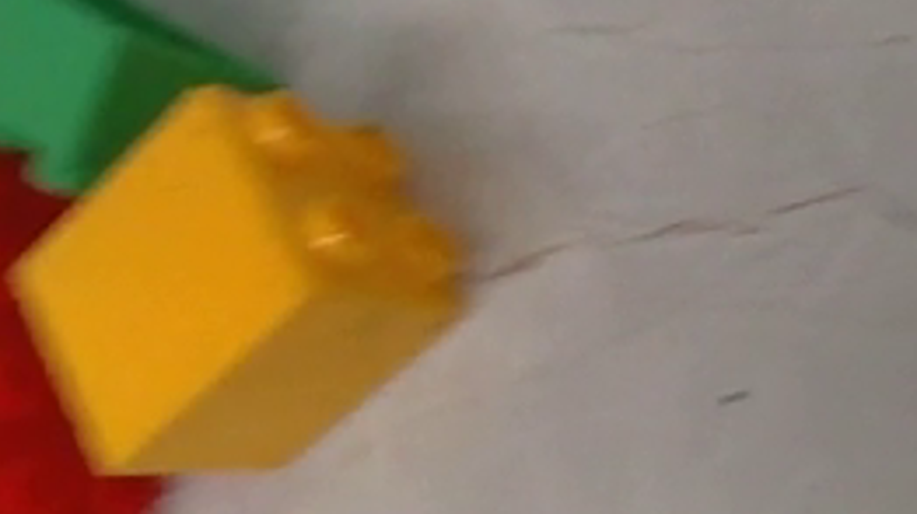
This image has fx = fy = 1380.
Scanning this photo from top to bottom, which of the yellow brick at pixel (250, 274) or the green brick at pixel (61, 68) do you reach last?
The yellow brick
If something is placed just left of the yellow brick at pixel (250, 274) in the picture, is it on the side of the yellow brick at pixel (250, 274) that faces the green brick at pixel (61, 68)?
Yes
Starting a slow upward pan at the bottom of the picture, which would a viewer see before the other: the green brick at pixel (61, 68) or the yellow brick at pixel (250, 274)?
The yellow brick
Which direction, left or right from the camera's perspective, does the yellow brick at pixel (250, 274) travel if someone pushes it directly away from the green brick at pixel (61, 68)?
Right
